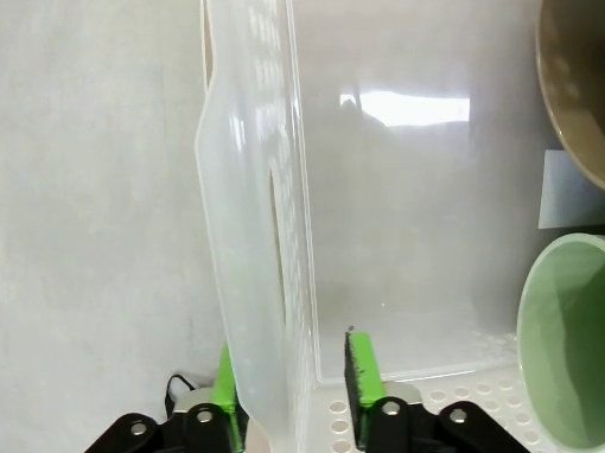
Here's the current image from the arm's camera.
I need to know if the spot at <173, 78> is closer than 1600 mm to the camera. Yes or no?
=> Yes.
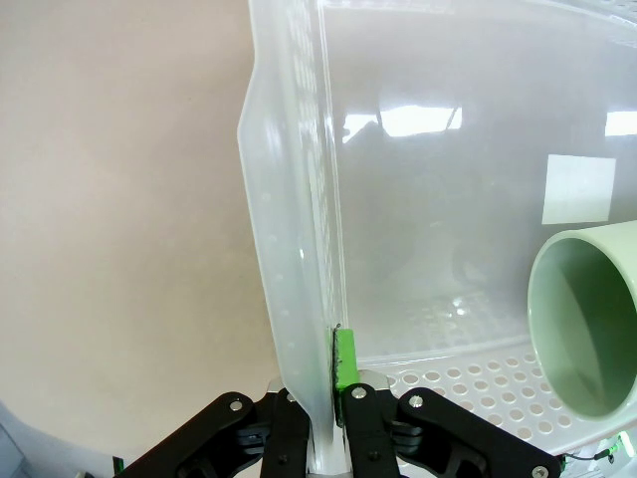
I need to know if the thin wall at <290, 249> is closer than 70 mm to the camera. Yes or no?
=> No.
